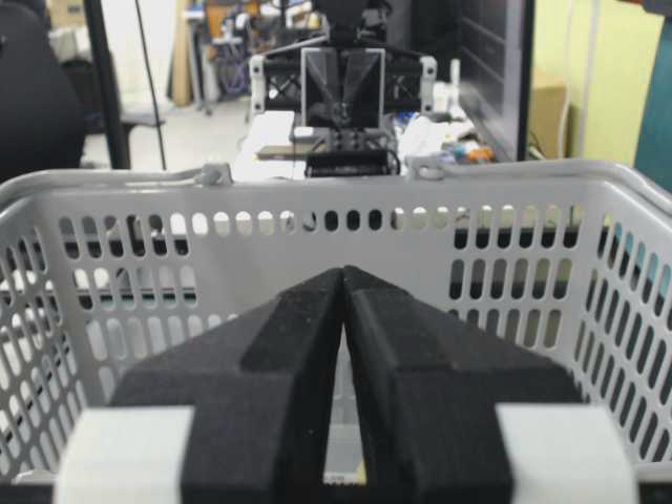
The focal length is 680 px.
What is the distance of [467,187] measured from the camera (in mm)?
400

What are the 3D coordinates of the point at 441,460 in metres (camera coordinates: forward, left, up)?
(0.075, -0.012, -0.022)

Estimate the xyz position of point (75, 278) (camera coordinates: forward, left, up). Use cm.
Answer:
(43.1, 16.2, -1.1)

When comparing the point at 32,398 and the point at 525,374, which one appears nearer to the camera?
the point at 525,374

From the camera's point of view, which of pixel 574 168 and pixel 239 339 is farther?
pixel 574 168

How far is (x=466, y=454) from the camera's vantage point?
0.255 feet

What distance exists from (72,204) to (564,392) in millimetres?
371

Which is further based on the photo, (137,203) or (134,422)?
(137,203)

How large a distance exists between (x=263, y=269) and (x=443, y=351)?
33.3cm

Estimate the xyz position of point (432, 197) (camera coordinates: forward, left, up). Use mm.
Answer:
(402, -59, 38)

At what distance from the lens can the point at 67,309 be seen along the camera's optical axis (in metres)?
0.427

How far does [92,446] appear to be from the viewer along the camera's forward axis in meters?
0.080

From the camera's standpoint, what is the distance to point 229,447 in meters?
0.079

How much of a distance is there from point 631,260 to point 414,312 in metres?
0.295

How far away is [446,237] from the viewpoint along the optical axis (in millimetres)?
414

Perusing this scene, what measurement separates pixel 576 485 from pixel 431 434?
0.017 m

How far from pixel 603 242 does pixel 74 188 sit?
1.021ft

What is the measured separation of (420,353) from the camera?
0.095 meters

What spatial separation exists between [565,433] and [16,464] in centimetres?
33.1

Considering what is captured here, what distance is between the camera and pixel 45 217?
404 millimetres

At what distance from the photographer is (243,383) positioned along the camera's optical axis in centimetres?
8.4
